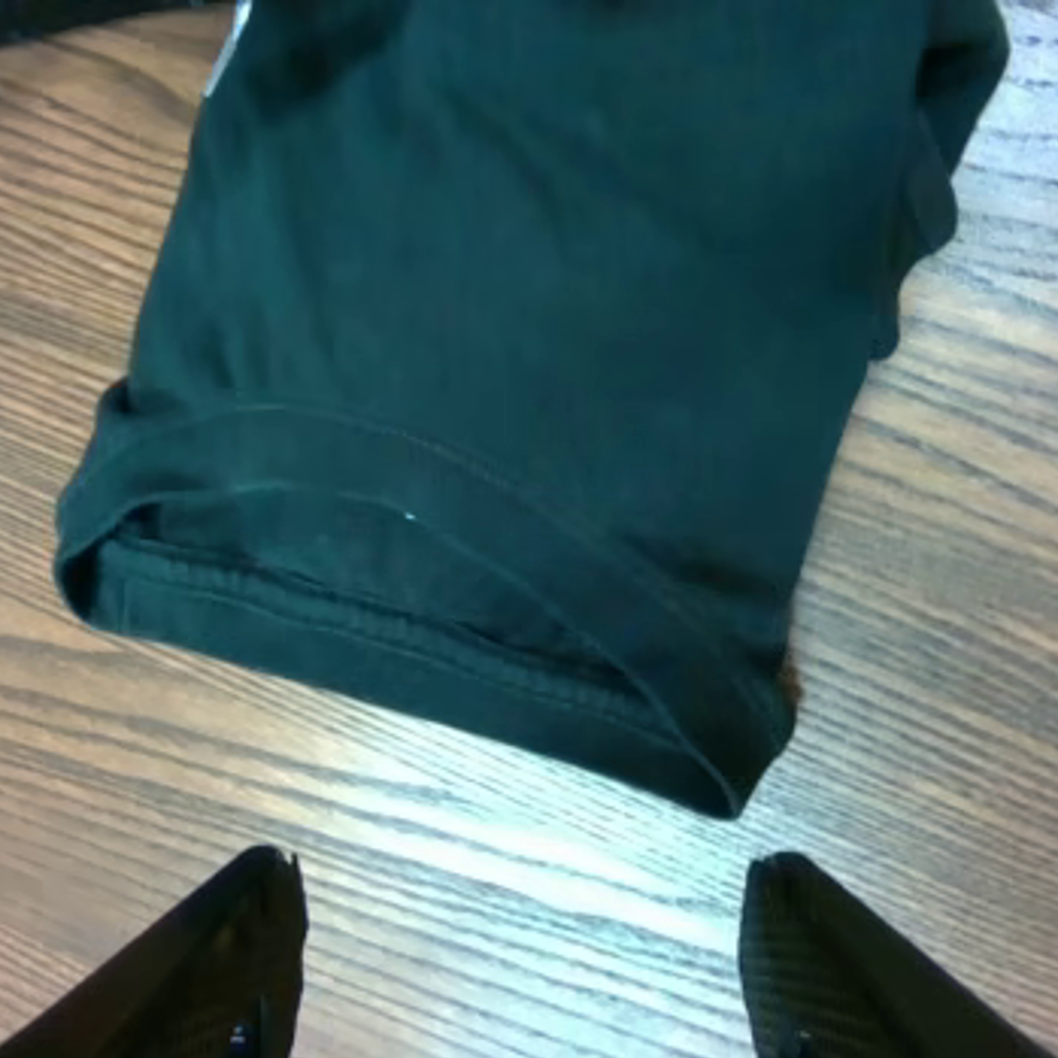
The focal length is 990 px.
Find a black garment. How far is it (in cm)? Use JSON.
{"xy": [559, 216], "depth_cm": 20.3}
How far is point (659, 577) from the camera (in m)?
0.22
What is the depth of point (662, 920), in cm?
25.7
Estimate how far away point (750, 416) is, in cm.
20.9
